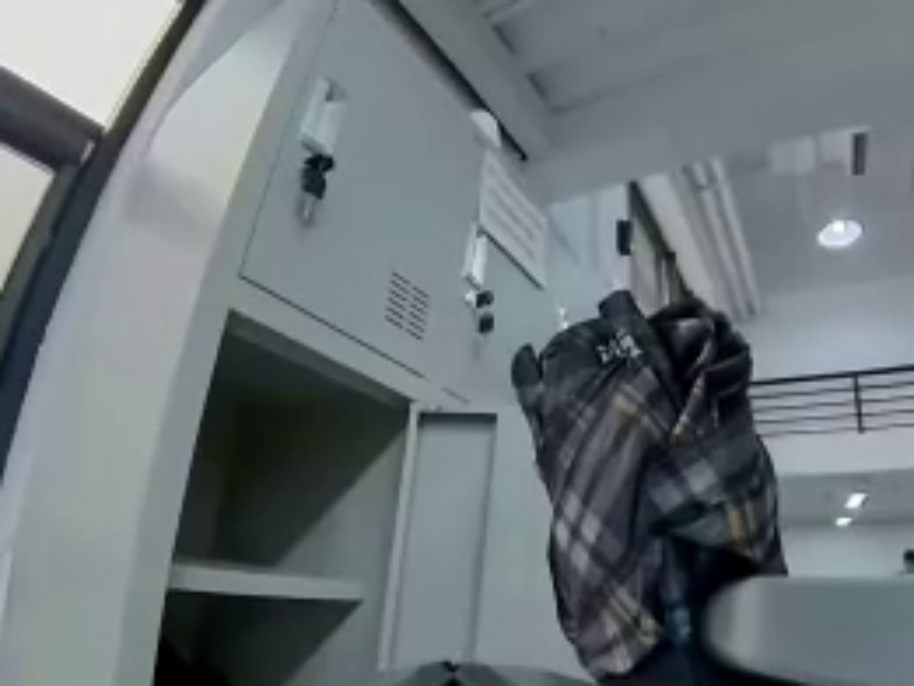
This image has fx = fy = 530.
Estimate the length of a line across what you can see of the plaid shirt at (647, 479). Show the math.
True size ≈ 7.6 cm
Opposite edges: (549, 498), (769, 456)
Size in pixels = √((769 - 549)² + (498 - 456)²) = 224 px
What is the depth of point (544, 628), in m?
0.50
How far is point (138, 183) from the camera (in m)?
0.70
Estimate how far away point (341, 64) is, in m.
0.53
